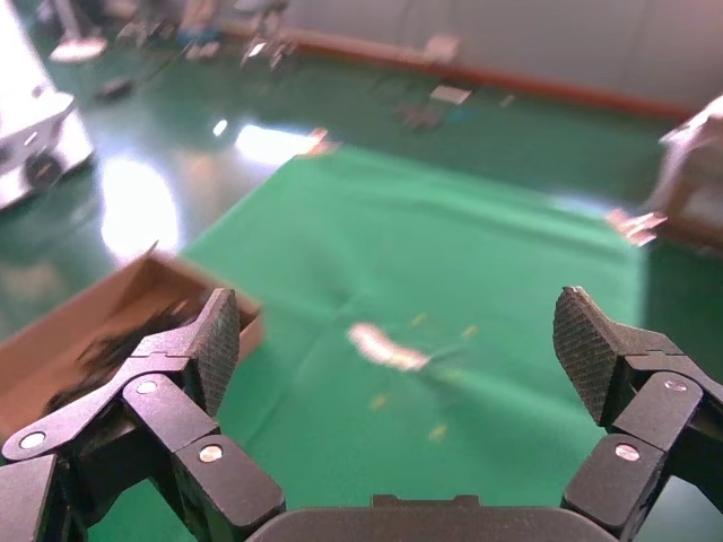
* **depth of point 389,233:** 684 mm
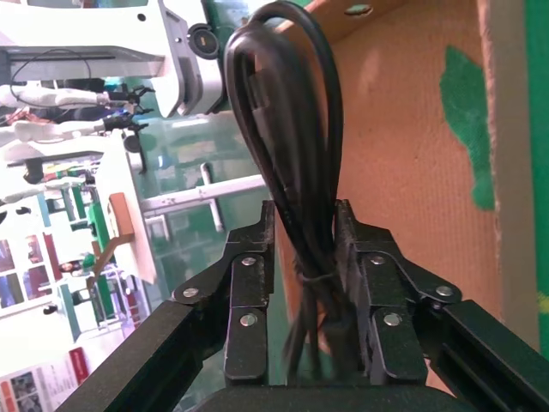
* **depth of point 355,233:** 136 mm
